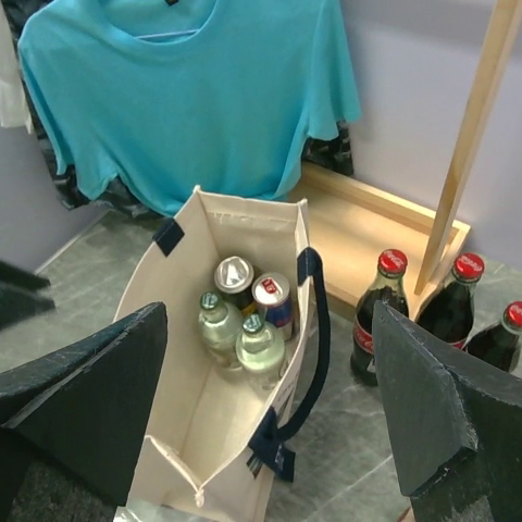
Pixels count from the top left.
Would the dark cola bottle located at (495, 345) be on the right or left hand side of a person looking over the camera's shoulder? -> right
From the camera's point of view, which way should the gripper move to get away from the dark cola bottle located at (495, 345), left or right? -> left
When the navy handle located at (268, 440) is pulled away from the soda bottle located at (386, 288), which side of the navy handle located at (268, 440) goes last, right or left? -> right
If you slide a sheet of paper down over the printed photo from its top edge, which of the navy handle located at (268, 440) or the dark cola bottle located at (495, 345) gets hidden first? -> the dark cola bottle
